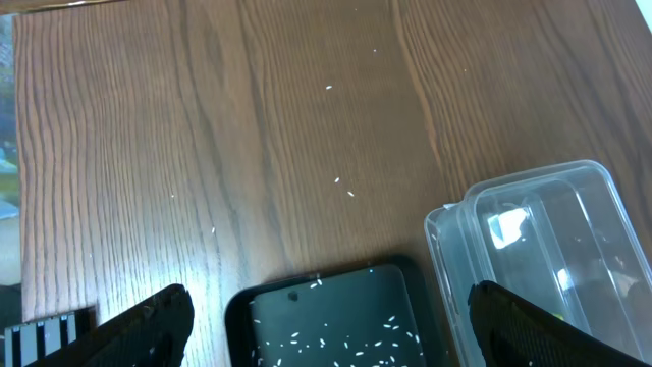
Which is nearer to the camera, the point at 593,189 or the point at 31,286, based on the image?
the point at 593,189

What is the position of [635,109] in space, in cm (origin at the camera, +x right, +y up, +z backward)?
(38.4, 9.4, -41.0)

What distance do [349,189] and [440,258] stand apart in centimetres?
12.0

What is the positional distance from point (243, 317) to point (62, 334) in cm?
15.7

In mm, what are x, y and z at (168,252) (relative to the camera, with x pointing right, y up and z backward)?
(-162, -68, -332)

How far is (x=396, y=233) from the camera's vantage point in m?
0.353

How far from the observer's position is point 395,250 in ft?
1.146

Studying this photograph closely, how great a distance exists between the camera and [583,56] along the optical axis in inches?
16.60

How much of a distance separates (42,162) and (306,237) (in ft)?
0.942

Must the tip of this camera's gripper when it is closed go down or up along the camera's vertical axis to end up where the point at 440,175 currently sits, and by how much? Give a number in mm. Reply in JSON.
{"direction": "up", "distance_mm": 43}

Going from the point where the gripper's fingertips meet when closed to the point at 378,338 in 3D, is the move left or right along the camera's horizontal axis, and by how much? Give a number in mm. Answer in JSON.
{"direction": "right", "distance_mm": 51}

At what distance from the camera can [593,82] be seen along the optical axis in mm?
414

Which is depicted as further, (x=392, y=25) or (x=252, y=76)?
(x=392, y=25)

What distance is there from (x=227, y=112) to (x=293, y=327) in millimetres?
239

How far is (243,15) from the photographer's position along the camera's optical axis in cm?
39.8

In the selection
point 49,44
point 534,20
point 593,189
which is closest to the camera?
point 593,189

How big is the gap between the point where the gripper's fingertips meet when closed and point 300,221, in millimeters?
255

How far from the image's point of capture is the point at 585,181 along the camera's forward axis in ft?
0.935

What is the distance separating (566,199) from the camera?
1.022 feet

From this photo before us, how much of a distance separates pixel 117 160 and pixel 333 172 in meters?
0.231

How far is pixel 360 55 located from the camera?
39.8 centimetres

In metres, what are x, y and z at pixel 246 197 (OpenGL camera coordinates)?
(-0.087, -0.014, -0.350)

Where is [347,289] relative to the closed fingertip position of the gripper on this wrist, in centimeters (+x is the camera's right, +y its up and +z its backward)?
(2.1, -7.3, -24.1)

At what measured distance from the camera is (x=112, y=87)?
0.367 metres

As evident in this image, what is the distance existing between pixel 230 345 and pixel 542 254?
1.098ft

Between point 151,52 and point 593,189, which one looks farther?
point 151,52

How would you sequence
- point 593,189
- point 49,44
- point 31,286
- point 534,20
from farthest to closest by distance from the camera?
point 534,20, point 49,44, point 31,286, point 593,189
